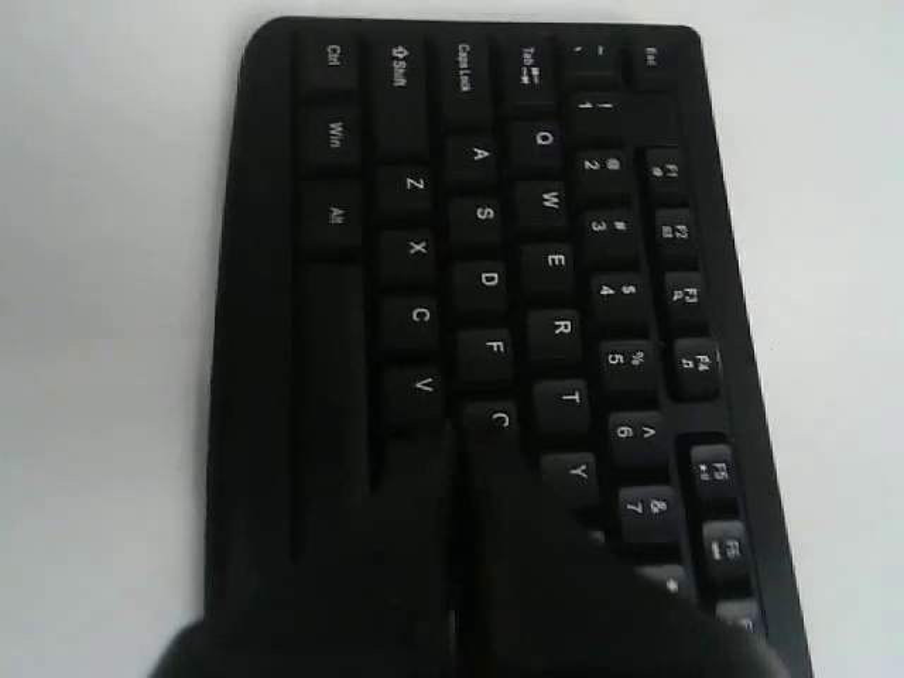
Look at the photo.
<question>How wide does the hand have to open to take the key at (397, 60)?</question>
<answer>Around 0.015 m.</answer>
